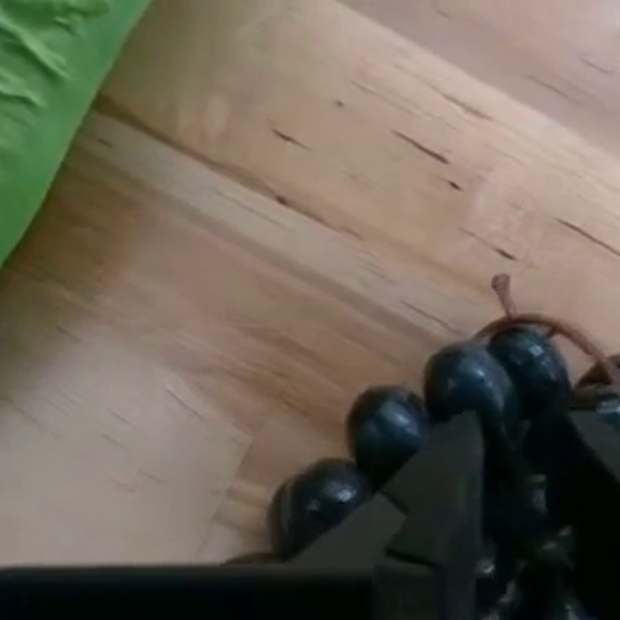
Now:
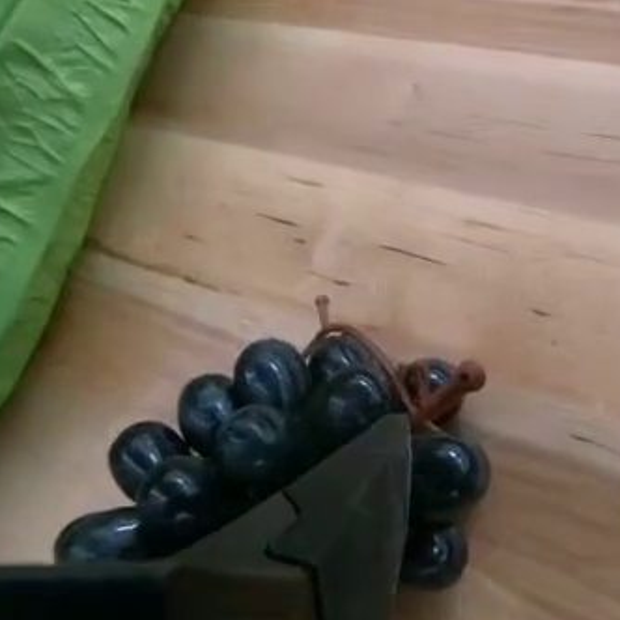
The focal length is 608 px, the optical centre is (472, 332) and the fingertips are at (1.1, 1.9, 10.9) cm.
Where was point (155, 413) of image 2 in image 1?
[234, 379]
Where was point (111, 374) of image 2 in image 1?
[154, 314]
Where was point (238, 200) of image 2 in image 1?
[362, 101]
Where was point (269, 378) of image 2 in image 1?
[477, 385]
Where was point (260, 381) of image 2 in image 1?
[467, 389]
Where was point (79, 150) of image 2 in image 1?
out of view
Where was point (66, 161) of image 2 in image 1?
out of view
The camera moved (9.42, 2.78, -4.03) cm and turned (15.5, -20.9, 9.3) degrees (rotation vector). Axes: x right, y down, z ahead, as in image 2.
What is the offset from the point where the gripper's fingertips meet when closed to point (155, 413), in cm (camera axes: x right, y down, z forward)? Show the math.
Same point in image 1: (234, 379)
Lens distortion: small
Without the rotation = (234, 379) rotated by (-15.5, 20.9, -9.3) degrees = (484, 565)
Shift in x = 484 − 155 = 329 px
Pixels from centre = 484 − 472 = 12 px
Depth = (focal length × move right − pixels from centre × move ahead) / shift = (608 × 9.42 − 12 × (-4.03)) / 329 = (5727.36 − (-48.36)) / 329 = 5775.72 / 329 = 17.6 cm
Right of the camera = (x − centre x) × depth / focal length = (155 − 472) × 17.6 / 608 = -9.2 cm
Down from the camera = (y − centre y) × depth / focal length = (413 − 332) × 17.6 / 608 = 2.3 cm
Offset = (right, down, depth) − fingertips = (-9.2, 2.3, 17.6) − (1.1, 1.9, 10.9) = (-10.3, 0.4, 6.7) cm
Between the fingers? no
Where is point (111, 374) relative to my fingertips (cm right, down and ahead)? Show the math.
Same point in image 1: (154, 314)
Lens distortion: small
Without the rotation = (154, 314) rotated by (-15.5, 20.9, -9.3) degrees = (408, 507)
Shift in x = 408 − 111 = 297 px
Pixels from centre = 408 − 472 = -64 px
Depth = (focal length × move right − pixels from centre × move ahead) / shift = (608 × 9.42 − (-64) × (-4.03)) / 297 = (5727.36 − 257.92) / 297 = 5469.44 / 297 = 18.4 cm
Right of the camera ≈ -11.1 cm
Down from the camera ≈ 1.3 cm
Offset = (right, down, depth) − fingertips = (-11.1, 1.3, 18.4) − (1.1, 1.9, 10.9) = (-12.2, -0.6, 7.5) cm
Between the fingers? no
